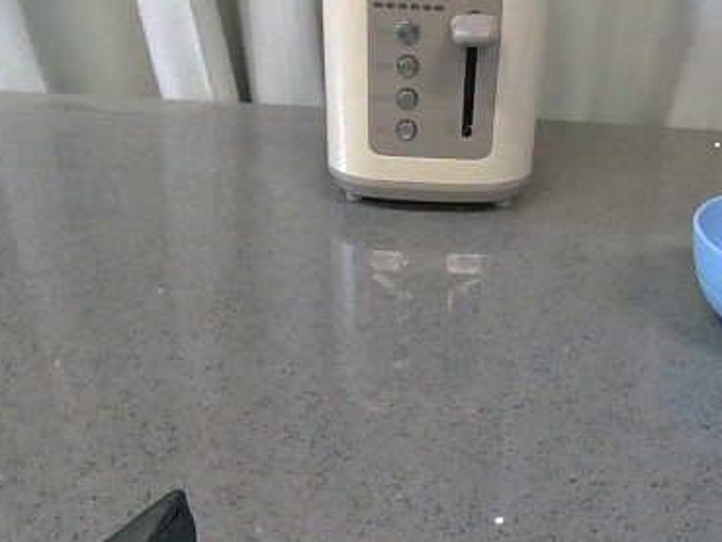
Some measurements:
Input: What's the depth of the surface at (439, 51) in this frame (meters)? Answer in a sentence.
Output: From the lens, the surface at (439, 51) is about 0.516 m away.
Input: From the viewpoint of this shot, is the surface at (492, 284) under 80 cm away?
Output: yes
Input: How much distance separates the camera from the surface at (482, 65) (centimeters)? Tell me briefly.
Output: The surface at (482, 65) sits 51.5 cm from the camera.
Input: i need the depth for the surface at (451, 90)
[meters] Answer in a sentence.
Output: The distance between the lens and the surface at (451, 90) is 0.525 m.
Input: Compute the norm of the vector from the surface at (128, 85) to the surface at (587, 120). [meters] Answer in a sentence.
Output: The vector from the surface at (128, 85) to the surface at (587, 120) has a length of 0.474 m.
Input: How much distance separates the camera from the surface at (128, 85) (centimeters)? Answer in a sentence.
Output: In camera coordinates, the surface at (128, 85) has a depth of 85.8 cm.
